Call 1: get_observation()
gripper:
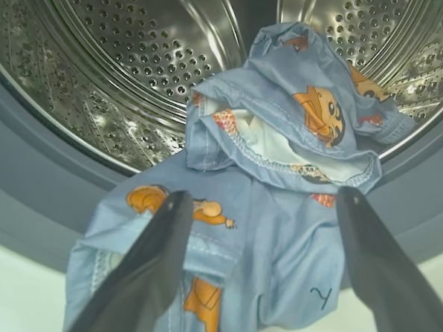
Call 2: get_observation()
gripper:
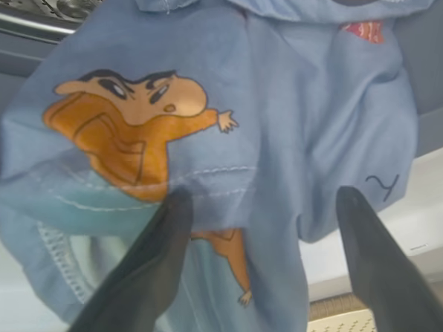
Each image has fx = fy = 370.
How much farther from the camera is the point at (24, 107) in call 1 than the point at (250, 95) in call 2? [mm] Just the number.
109
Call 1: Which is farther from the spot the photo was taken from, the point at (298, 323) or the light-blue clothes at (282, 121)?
light-blue clothes at (282, 121)
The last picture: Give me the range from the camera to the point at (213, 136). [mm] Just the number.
104
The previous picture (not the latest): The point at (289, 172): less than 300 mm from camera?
Yep
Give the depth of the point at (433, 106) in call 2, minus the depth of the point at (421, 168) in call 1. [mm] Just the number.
-75
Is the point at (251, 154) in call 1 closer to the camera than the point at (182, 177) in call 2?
Nope
